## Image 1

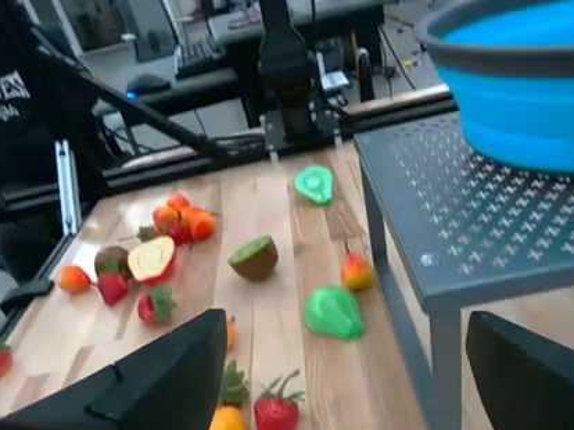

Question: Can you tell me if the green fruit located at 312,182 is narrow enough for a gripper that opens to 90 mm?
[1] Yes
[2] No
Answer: 1

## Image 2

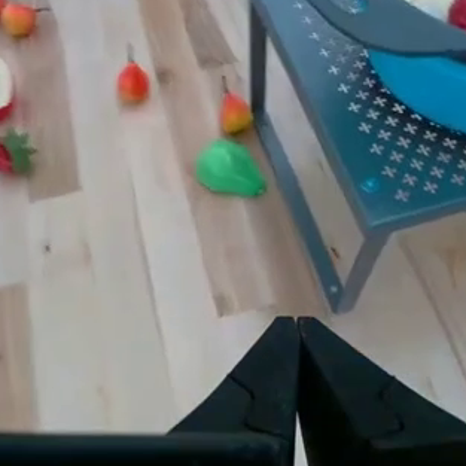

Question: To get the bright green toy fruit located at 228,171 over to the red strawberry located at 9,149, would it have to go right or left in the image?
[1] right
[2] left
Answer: 2

